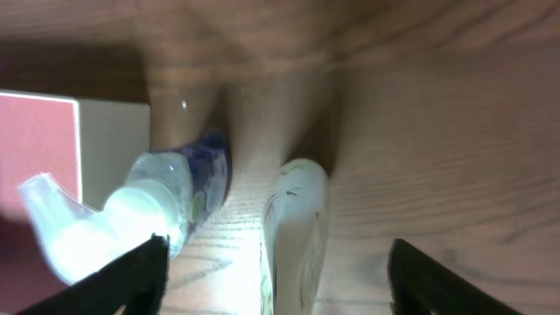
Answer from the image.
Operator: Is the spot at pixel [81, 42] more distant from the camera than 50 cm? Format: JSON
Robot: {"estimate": false}
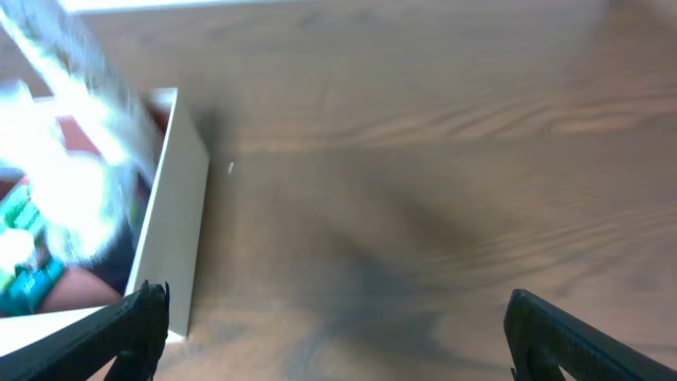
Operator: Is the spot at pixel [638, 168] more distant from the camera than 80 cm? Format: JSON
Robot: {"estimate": false}
